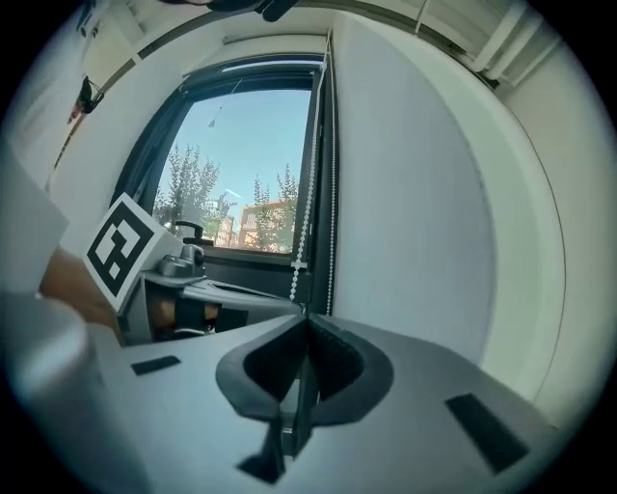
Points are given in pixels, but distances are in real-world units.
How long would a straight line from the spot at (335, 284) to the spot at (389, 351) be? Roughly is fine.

They're about 191mm apart.

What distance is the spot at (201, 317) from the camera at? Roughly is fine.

Somewhere near 81mm.

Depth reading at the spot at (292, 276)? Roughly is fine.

Looks like 290mm.

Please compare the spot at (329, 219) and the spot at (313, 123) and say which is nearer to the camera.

The spot at (329, 219) is the nearer one.

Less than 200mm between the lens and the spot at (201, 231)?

Nope.

